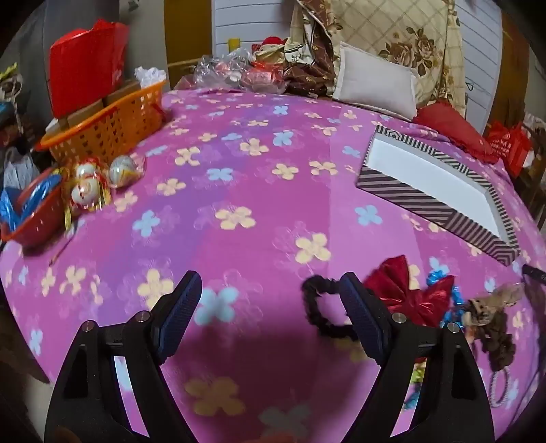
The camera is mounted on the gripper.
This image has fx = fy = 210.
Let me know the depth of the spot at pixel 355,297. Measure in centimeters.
9.0

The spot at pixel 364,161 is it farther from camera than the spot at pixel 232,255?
yes

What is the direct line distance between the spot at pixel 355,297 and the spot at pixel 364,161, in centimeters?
29.8

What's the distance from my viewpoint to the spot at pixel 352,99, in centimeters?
73.6

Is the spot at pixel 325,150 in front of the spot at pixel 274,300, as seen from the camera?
no

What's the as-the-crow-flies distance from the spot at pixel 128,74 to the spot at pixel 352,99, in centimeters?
154.7

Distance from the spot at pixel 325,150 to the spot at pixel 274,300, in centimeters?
29.1

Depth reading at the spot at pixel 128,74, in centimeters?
100.3

